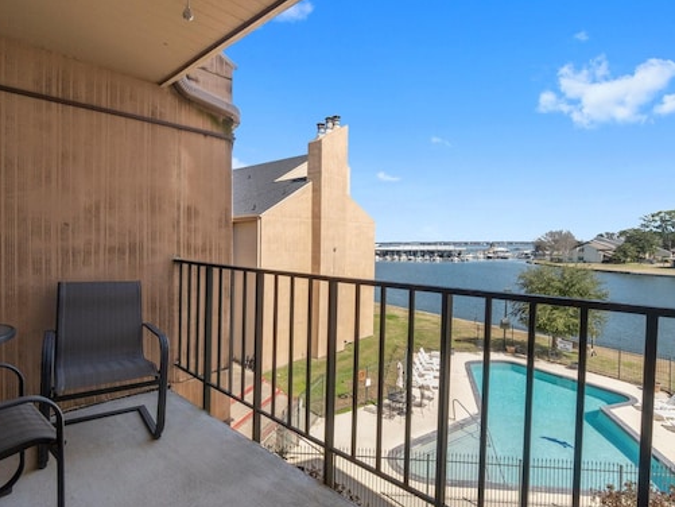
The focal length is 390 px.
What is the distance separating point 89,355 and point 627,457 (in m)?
11.1

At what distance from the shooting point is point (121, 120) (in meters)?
2.96

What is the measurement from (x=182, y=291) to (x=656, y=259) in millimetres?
25465

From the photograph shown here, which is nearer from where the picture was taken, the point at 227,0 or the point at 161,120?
the point at 227,0

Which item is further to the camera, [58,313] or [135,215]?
[135,215]

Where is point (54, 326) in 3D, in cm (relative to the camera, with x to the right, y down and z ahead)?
(-196, 51, 263)

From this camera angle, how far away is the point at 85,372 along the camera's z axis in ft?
7.12

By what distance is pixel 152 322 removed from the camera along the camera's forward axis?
3155mm

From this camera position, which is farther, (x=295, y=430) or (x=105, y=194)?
(x=105, y=194)

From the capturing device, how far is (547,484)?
24.2ft

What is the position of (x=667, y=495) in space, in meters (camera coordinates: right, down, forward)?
(5.58, 4.10, 6.59)

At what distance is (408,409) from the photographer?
5.37 ft

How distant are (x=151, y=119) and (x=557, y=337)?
19594 mm

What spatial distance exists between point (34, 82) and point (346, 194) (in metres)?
13.4

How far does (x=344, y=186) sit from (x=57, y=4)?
13.5 meters

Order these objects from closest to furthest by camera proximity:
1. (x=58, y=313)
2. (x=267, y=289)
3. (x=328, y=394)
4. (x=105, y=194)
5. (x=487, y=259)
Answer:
(x=328, y=394) → (x=58, y=313) → (x=105, y=194) → (x=267, y=289) → (x=487, y=259)

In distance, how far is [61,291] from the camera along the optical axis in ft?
8.08

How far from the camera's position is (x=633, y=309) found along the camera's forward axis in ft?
3.43

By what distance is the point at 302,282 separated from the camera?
1385 cm

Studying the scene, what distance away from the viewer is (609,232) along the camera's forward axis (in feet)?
102

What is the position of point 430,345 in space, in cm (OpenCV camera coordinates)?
(414, 416, 1735)

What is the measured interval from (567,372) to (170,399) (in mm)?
15034

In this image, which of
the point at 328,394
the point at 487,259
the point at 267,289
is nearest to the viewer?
the point at 328,394
